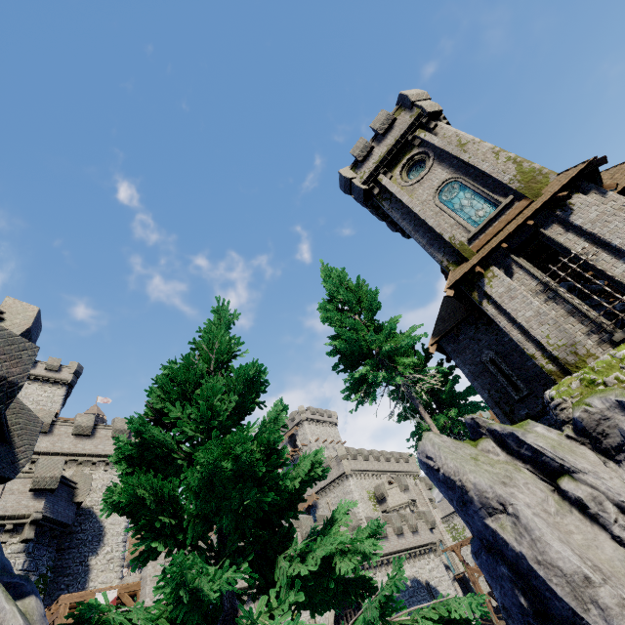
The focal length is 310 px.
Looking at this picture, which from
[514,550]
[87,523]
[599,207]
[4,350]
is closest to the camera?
[4,350]

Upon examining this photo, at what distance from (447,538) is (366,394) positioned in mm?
44671

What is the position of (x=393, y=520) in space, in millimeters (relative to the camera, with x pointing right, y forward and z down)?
(8830, 34250, 22744)

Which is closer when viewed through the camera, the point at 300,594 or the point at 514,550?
the point at 300,594

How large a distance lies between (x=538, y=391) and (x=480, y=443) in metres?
4.98

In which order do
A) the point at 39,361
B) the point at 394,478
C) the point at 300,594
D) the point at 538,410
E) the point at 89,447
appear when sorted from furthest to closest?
1. the point at 394,478
2. the point at 39,361
3. the point at 89,447
4. the point at 538,410
5. the point at 300,594

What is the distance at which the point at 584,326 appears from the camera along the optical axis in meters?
10.8

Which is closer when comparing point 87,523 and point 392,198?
point 392,198

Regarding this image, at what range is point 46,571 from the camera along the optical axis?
19000mm

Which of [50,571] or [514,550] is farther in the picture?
[50,571]

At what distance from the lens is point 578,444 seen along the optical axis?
870 cm

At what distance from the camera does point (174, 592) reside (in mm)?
3029

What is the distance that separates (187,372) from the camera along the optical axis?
20.8 ft

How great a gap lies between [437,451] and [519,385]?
6.22m

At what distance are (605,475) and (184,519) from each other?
9.67 metres

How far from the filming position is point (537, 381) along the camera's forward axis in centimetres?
1376

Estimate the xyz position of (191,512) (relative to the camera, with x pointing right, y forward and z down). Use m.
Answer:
(-1.69, 4.39, 2.81)

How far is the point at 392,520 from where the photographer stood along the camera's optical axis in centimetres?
3431

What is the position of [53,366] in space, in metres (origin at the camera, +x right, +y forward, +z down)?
(-33.68, 40.59, 7.04)

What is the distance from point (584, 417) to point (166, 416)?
1060 cm

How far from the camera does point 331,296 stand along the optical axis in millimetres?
18188

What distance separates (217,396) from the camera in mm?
5590

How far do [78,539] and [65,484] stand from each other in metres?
4.68
